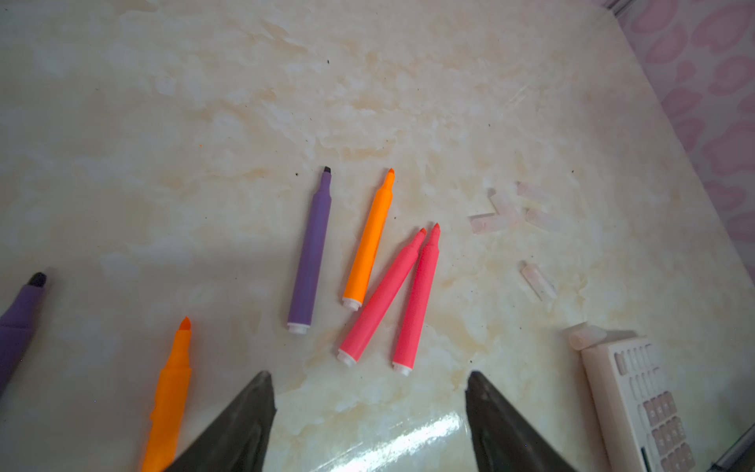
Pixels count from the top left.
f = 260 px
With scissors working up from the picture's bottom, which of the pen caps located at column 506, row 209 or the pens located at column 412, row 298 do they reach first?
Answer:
The pens.
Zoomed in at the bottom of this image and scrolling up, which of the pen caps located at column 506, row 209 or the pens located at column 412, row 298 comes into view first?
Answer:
The pens.
